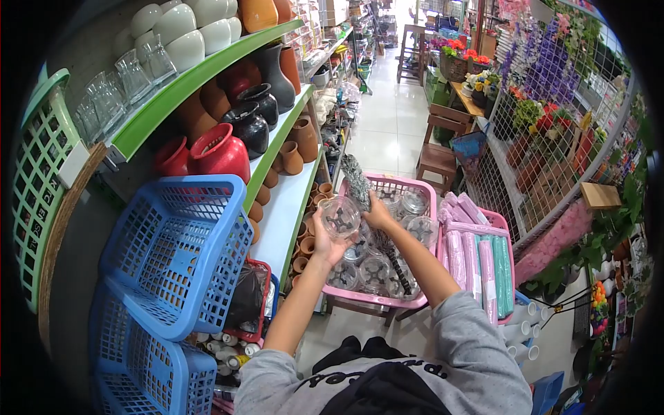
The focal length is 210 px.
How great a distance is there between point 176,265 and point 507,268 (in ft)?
3.283

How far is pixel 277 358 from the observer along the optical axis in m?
0.268

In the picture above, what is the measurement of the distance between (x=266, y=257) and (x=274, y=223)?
0.168m

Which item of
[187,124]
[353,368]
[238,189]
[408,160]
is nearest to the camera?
[353,368]

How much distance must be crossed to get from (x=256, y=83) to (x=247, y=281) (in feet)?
2.195

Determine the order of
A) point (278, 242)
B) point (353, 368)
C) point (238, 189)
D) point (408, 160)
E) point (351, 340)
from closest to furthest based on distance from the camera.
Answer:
point (353, 368) → point (238, 189) → point (278, 242) → point (351, 340) → point (408, 160)

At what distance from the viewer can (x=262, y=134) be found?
1.874ft

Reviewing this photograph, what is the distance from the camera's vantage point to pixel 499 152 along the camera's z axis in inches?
38.88

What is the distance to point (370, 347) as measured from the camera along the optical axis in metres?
1.054

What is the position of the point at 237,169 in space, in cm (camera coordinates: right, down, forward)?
(-24.0, -8.8, 46.5)

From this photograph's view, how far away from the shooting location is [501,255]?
565 millimetres

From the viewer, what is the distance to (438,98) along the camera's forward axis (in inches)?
84.54

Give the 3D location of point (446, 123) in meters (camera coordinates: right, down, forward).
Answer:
(0.840, -0.627, 1.379)

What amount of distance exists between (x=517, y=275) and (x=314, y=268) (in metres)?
0.949

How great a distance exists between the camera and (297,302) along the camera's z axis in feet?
1.203

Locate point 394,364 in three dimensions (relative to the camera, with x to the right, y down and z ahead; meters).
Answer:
(0.082, 0.227, 0.231)

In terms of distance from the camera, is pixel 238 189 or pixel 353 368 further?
pixel 238 189

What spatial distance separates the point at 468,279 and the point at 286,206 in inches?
32.58

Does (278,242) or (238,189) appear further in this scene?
(278,242)

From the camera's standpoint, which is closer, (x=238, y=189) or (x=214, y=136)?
(x=238, y=189)

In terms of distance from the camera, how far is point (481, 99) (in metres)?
1.248

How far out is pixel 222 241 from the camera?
0.945 feet

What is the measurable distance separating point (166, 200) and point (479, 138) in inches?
65.71
